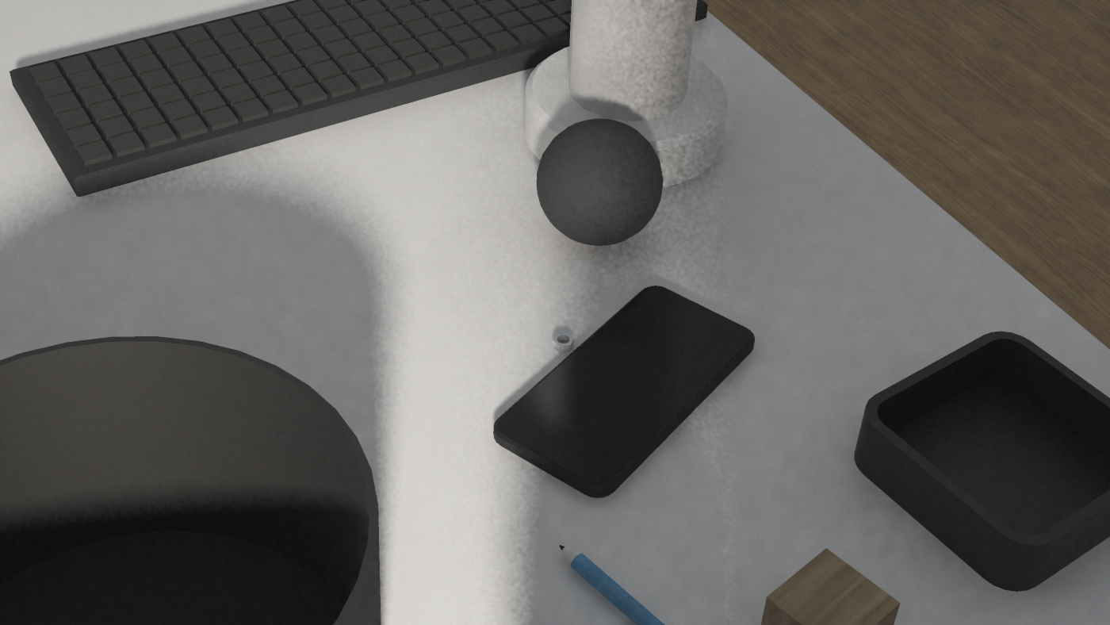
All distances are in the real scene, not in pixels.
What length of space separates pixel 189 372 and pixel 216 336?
0.17 meters

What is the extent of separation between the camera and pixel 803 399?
0.75m

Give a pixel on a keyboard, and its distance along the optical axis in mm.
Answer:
(272, 78), 922 mm

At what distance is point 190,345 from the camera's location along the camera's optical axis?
59.6cm

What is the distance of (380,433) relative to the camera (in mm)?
722

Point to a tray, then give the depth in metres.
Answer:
(998, 454), 0.722 metres

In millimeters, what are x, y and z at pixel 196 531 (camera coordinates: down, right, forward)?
(97, -159, 667)

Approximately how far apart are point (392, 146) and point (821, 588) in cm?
41.3

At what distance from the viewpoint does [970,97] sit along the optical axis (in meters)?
2.39

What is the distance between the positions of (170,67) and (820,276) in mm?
417

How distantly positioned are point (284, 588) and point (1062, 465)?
368mm

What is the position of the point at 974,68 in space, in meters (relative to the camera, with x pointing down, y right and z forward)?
(-0.398, 0.683, 2.454)

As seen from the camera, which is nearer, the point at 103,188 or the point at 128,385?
the point at 128,385

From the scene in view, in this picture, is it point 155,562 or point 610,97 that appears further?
point 610,97

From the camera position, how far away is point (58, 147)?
2.838ft

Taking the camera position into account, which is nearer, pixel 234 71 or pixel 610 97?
pixel 610 97

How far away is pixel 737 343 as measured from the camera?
30.24 inches

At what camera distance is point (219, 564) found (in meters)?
0.65

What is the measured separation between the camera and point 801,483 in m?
0.71
